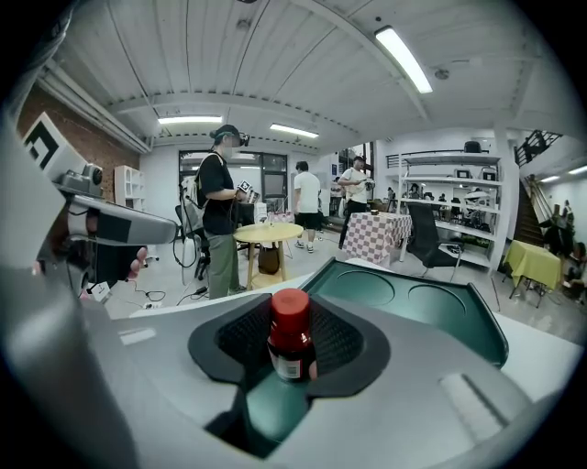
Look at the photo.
In this image, the depth of the round wooden table at <268, 234> is roughly 1.05 m.
In this image, the depth of the spot at pixel <348, 236> is roughly 2.05 m.
In this image, the depth of the spot at pixel <416, 234> is roughly 1.27 m.
In this image, the depth of the spot at pixel <283, 131> is roughly 3.50 m.
In this image, the depth of the spot at pixel <262, 191> is roughly 4.78 m.
